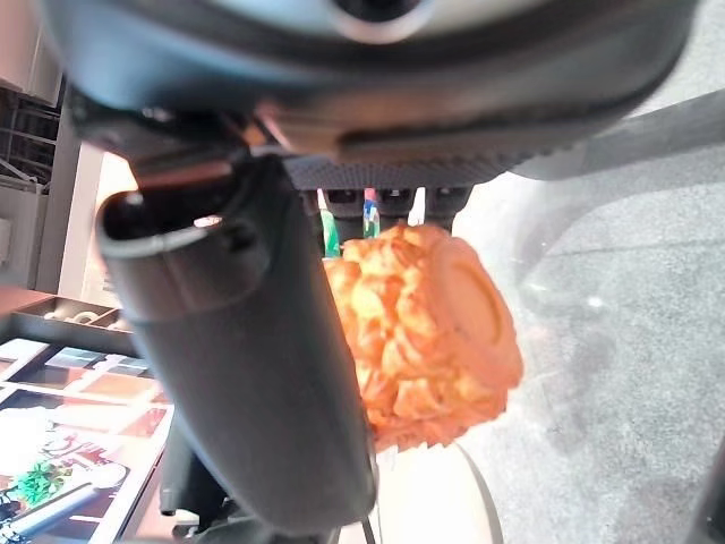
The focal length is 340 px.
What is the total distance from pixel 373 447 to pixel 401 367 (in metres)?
0.021

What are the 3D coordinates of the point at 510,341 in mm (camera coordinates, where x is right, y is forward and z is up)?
(48, 110, -19)

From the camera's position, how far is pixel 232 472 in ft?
0.211

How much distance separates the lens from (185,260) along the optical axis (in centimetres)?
4.7

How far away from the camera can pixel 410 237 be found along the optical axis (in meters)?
0.110

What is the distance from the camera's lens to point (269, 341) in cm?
5.7

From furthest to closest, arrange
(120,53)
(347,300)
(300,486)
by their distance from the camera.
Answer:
(347,300)
(300,486)
(120,53)

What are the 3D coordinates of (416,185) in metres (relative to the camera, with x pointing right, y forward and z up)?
(0.015, 0.089, 0.026)

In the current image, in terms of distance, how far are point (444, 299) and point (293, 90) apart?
6.8 cm

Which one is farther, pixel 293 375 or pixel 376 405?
pixel 376 405

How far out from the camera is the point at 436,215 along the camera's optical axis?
0.130 meters

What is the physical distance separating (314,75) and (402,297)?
0.062 m

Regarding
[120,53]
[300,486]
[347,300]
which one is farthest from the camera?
[347,300]

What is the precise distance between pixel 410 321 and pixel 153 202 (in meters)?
0.065

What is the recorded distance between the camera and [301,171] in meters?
0.079

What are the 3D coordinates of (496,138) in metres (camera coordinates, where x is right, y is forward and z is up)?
(0.024, 0.060, 0.025)

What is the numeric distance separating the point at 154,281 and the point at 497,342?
94 millimetres

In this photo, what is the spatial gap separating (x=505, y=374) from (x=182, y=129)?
0.331 feet

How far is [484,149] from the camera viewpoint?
0.064 meters

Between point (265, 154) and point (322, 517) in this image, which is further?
point (322, 517)

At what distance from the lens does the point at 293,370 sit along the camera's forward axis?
0.199 feet

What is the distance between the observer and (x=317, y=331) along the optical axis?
2.44 inches
